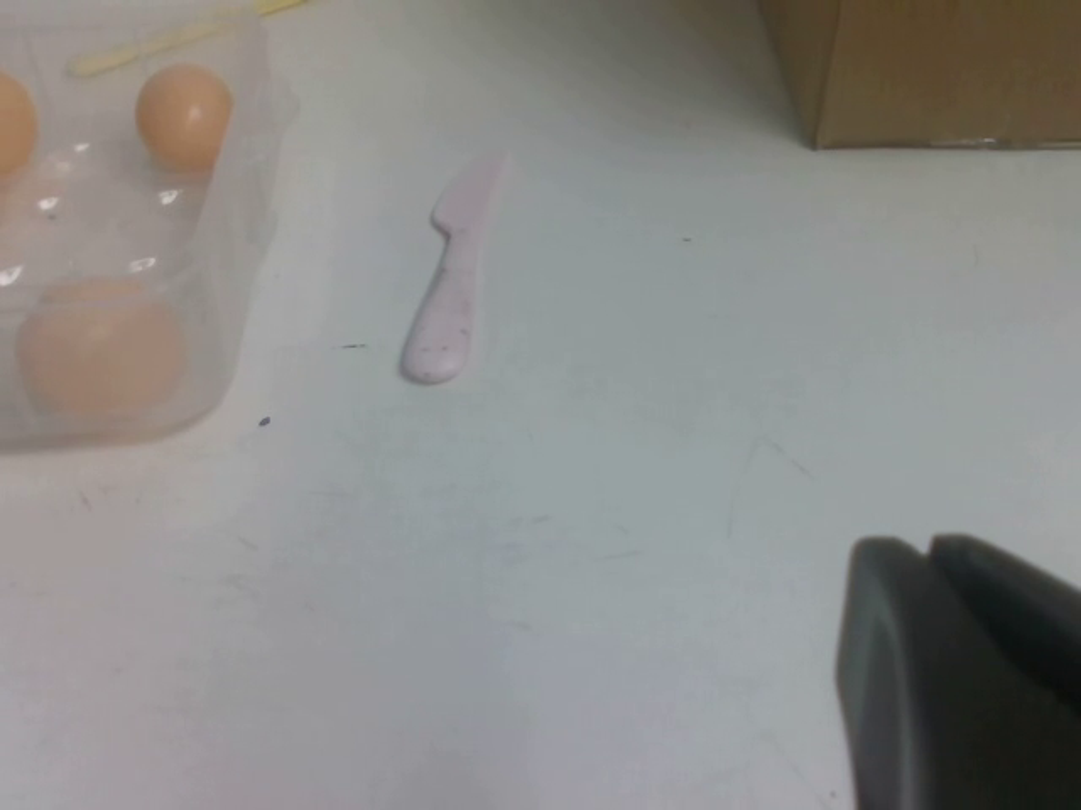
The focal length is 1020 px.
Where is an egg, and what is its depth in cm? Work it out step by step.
Pixel: (186, 102)
Opposite edges: (165, 165), (198, 66)
Apparent size = √((198 − 165)² + (165 − 66)²) = 104 px
True size ≈ 4.4 cm
Depth = focal length × true size / apparent size = 1020 × 4.4 / 104 = 43.2 cm
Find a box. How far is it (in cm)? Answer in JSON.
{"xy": [884, 71], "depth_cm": 42.5}
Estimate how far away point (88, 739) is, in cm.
24.8
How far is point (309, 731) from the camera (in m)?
0.245
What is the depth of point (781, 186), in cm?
42.6
